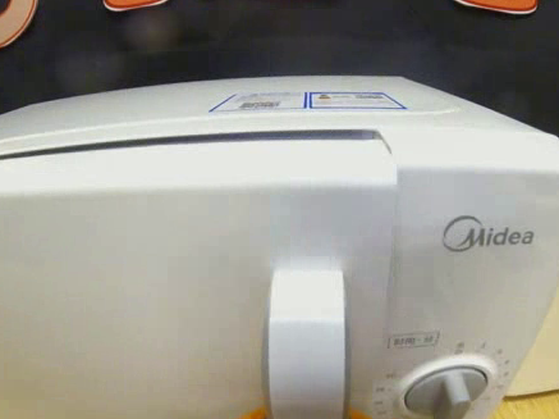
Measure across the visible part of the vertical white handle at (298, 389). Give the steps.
Actual span ≈ 2.0 cm
Endpoints: (268, 391), (344, 388)
Apparent span = √((344 - 268)² + (391 - 388)²) = 76 px
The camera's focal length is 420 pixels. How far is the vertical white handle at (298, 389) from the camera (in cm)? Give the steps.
Distance = focal length × actual span / apparent span = 420 × 2.0 / 76 = 11.1 cm
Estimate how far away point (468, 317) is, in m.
0.138
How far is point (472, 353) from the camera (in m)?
0.148
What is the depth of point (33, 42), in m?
0.510
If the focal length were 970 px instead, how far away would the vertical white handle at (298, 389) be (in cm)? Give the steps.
Distance = focal length × actual span / apparent span = 970 × 2.0 / 76 = 25.5 cm
